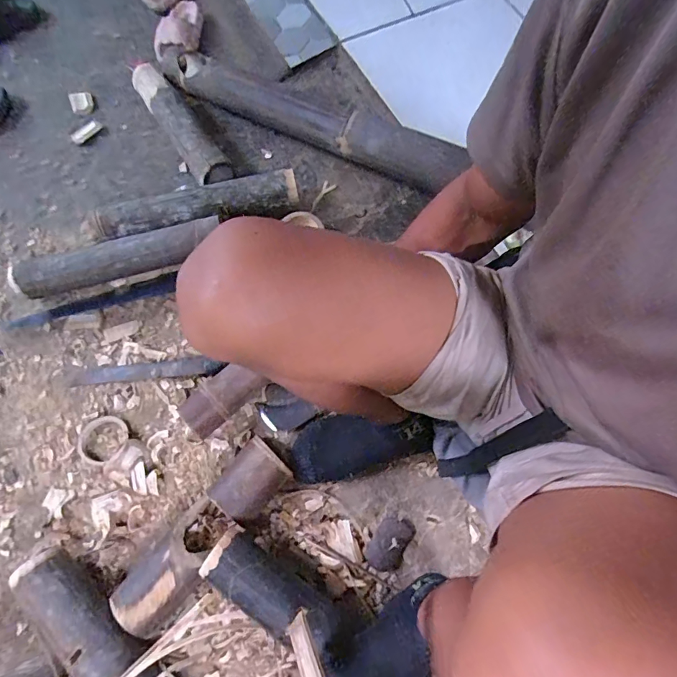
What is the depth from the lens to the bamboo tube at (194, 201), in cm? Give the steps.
Edge pixels: (89, 228), (297, 188)
Actual size across the line of sight: about 39.0 cm
Size in pixels = sqrt((297 - 89)^2 + (228 - 188)^2) = 212 px
Focal length: about 420 px
Depth = focal length * actual size / size in pixels = 420 * 39.0 / 212 = 77.3 cm
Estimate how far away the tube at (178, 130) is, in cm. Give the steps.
Edge pixels: (136, 64), (220, 182)
Actual size across the line of sight: about 28.6 cm
Size in pixels = sqrt((220 - 136)^2 + (182 - 64)^2) = 145 px
Depth = focal length * actual size / size in pixels = 420 * 28.6 / 145 = 82.8 cm
